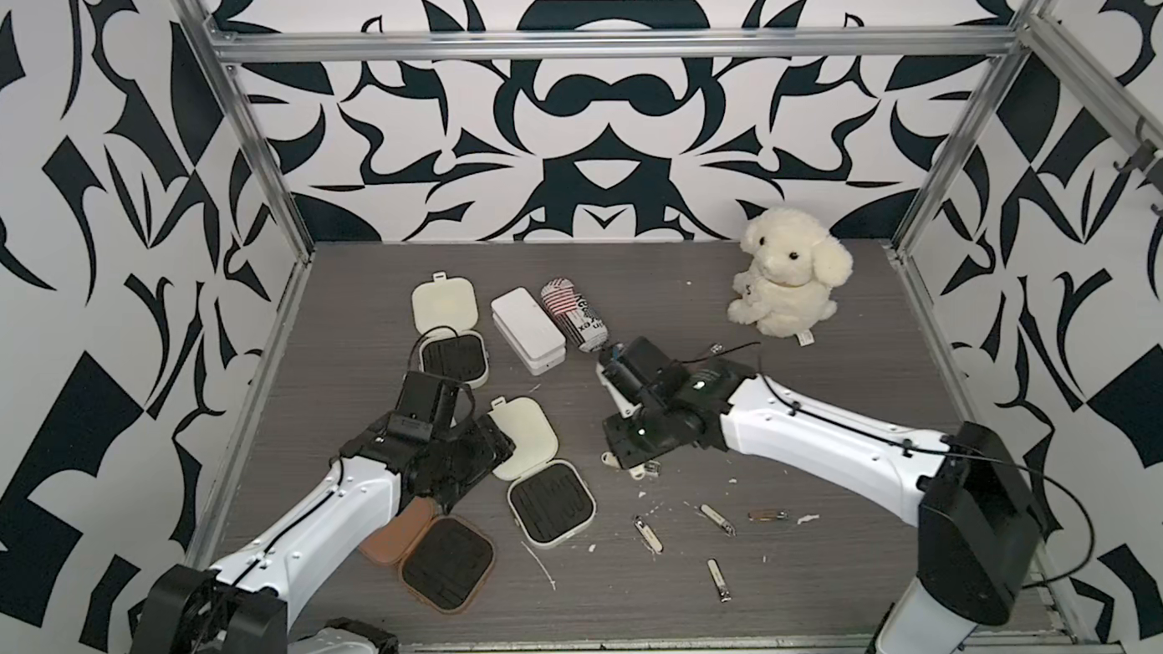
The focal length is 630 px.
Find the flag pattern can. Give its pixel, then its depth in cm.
(587, 329), 106.2 cm
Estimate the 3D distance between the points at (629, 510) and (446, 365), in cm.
37.4
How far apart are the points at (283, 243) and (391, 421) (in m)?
0.706
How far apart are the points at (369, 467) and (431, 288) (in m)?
0.559
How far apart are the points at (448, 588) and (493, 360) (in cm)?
36.4
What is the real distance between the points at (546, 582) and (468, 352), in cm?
38.9
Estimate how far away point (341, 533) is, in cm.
51.6
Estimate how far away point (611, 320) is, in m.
1.075
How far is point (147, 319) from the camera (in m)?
0.847
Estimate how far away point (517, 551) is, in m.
0.864
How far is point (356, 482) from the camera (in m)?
0.571
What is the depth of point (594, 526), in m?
0.888
